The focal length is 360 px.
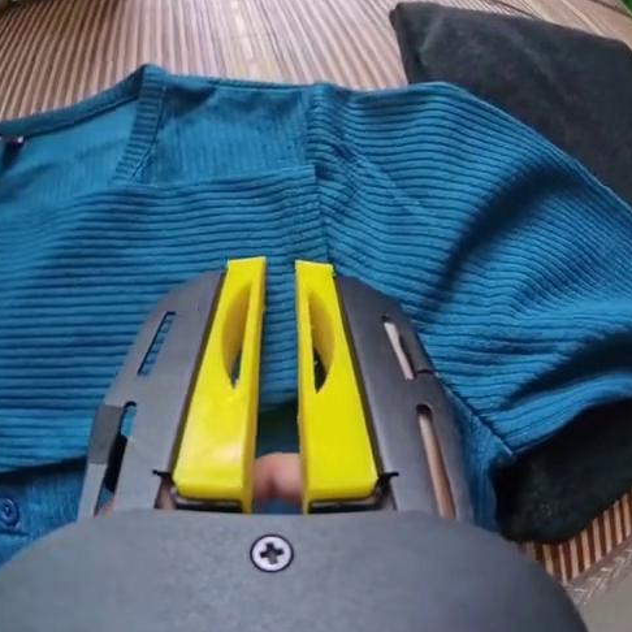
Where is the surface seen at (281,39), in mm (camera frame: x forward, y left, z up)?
(252, 26, 234)

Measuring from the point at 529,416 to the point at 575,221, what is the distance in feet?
0.409

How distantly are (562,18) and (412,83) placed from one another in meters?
0.441

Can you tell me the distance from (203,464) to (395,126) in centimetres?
20.9

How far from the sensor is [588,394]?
130mm

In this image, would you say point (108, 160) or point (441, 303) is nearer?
point (441, 303)

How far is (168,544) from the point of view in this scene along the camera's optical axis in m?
0.047

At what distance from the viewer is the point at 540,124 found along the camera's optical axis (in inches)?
7.86

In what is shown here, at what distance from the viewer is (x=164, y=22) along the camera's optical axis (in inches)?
9.83

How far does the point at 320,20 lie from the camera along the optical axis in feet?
0.865

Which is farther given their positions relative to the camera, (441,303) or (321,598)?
(441,303)

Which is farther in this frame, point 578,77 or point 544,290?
point 578,77

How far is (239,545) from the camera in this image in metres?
0.048

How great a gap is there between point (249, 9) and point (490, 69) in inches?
9.16

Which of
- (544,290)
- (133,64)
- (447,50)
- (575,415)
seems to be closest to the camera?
(575,415)

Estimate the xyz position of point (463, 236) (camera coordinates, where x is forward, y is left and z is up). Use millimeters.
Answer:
(168, -73, 38)

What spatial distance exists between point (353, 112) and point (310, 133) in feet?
0.115

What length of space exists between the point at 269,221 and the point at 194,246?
41 mm

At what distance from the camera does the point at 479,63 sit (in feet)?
0.637

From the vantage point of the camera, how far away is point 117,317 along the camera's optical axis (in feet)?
0.533

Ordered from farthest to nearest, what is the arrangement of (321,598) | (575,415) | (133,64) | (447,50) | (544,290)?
(133,64) → (447,50) → (544,290) → (575,415) → (321,598)

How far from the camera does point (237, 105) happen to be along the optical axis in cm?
22.1

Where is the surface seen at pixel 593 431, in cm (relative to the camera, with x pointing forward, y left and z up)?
(14.6, -13.6, -5.9)
